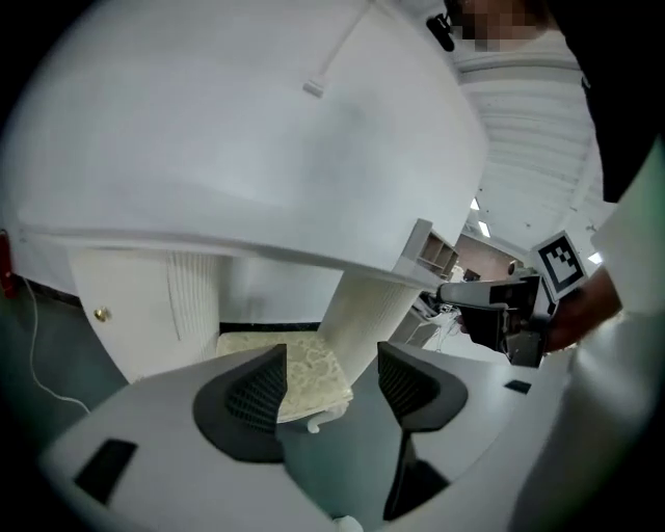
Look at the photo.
Query: Okay, the spot at pixel (276, 400) versus the spot at pixel (409, 213): which one's closer to the camera?
Result: the spot at pixel (276, 400)
Query: distance camera the spot at pixel (318, 210)
Result: 788 millimeters
Query: Which of the spot at pixel (427, 217) and the spot at pixel (274, 181) is at the front, depth-wise?
Result: the spot at pixel (274, 181)
Query: Quick one: depth of the spot at pixel (441, 202)?
Result: 1210 millimeters
Query: Between the spot at pixel (274, 181) and the spot at pixel (441, 202), how far is it?
Result: 1387 millimeters
Query: Let me know the depth of the spot at pixel (445, 176).
Result: 1090 millimeters
Query: If you measured straight from the spot at pixel (409, 213) to the spot at pixel (318, 210) with a ruler, what would you get?
Result: 738 millimeters
